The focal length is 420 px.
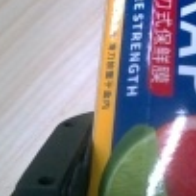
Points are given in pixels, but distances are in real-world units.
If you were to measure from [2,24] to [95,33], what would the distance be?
6.3 cm

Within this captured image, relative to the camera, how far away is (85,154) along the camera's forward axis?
88mm

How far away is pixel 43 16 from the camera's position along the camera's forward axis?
30.2 centimetres

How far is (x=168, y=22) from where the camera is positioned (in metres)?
0.10

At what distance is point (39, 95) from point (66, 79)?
2.1cm

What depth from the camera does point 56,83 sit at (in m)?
0.29

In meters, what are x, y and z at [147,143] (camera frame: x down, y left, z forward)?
(0.009, -0.010, 0.086)

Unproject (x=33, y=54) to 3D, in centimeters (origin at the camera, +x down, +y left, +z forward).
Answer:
(-2.9, 4.2, 29.7)

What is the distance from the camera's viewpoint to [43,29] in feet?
0.98

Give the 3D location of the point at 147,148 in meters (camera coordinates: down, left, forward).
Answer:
(0.011, -0.010, 0.085)

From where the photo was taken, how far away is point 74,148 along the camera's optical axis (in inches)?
3.34

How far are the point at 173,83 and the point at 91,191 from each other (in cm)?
2.9

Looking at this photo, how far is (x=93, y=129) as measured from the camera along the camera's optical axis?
0.308 ft

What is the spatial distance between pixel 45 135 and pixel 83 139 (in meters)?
0.20

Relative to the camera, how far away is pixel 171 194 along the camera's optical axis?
80 mm

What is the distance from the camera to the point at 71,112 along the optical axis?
0.29 meters
